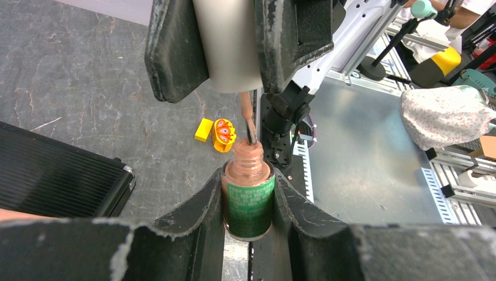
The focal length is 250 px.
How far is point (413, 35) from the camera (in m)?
1.13
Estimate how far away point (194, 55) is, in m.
0.08
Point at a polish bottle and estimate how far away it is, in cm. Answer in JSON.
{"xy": [251, 205], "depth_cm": 10.9}
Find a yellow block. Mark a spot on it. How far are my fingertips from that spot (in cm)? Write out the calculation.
Where the fingertips would meet: at (248, 173), depth ≈ 14.9 cm
Yellow block: at (203, 129), depth ≈ 52.3 cm
Ahead = object depth - fingertip depth = 52.3 - 14.9 = 37.4 cm
Right of the fingertips ≈ -9.8 cm
Down from the fingertips ≈ -4.3 cm
Total distance = √(ahead² + right² + down²) = √(37.4² + (-9.8)² + (-4.3)²) = 38.9 cm
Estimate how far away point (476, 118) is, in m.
0.61
